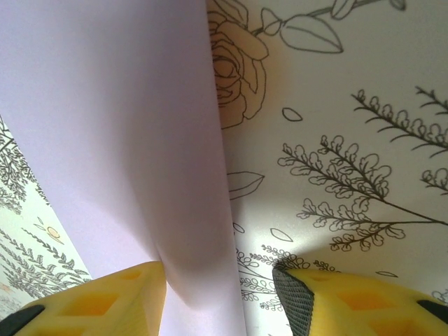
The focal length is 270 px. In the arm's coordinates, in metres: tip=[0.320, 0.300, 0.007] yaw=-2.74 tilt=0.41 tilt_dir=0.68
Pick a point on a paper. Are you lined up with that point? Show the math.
Paper: pixel (108, 98)
Going straight down, the gripper lands at: (229, 271)
Offset right in the picture ≈ -0.036 m
Offset up in the picture ≈ 0.056 m
Picture right, in the arm's axes = (cos(yaw), sin(yaw)) = (cos(-2.74), sin(-2.74)) = (-0.920, -0.391)
Picture up, in the arm's axes = (-sin(yaw), cos(yaw)) = (0.391, -0.920)
Move = offset right * picture right + offset up * picture up = -0.036 * (-0.920, -0.391) + 0.056 * (0.391, -0.920) = (0.055, -0.037) m
Goal = tip + move = (0.320, 0.300) + (0.055, -0.037) = (0.375, 0.263) m
Length of the move = sqrt(0.055^2 + (-0.037)^2) = 0.066 m
Lined up (within 0.02 m)? 0.066 >= 0.02, so no
